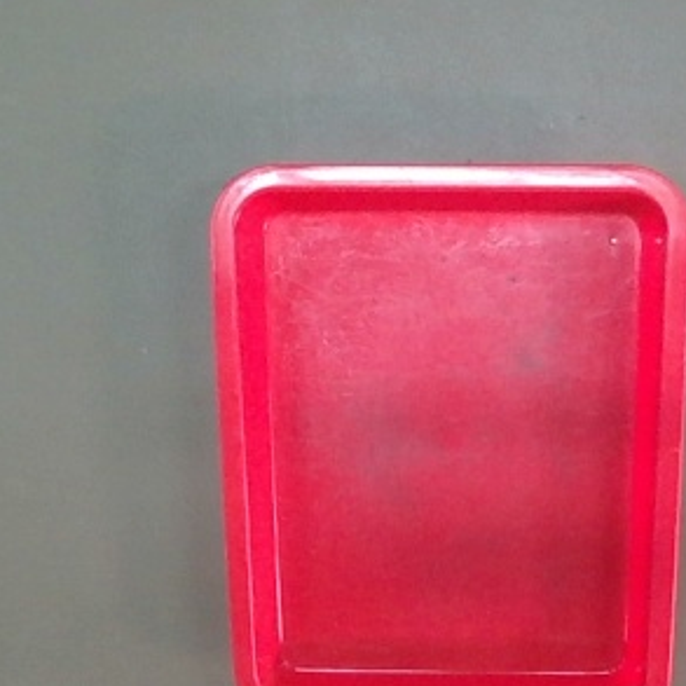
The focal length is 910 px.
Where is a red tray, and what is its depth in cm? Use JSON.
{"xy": [455, 340], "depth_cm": 53.7}
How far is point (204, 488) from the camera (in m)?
0.559
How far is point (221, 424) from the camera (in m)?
0.524
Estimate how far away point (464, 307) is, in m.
0.533
